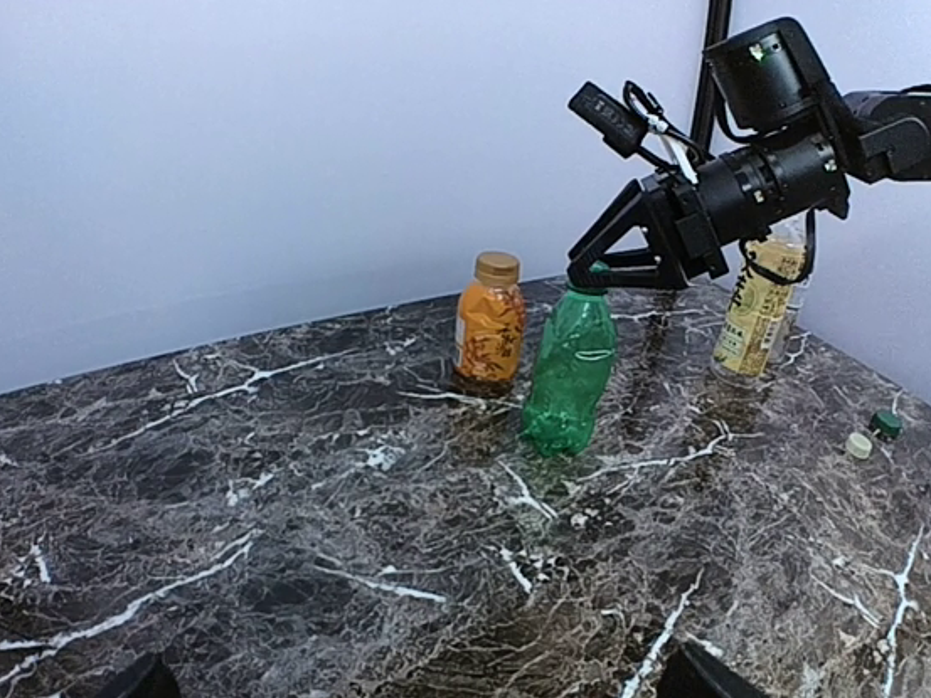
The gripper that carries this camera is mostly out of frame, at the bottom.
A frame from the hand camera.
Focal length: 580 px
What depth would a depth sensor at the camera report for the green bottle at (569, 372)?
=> 41.7 centimetres
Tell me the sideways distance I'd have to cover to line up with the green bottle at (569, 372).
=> right by 11.5 centimetres
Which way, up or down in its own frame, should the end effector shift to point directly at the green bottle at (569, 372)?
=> down
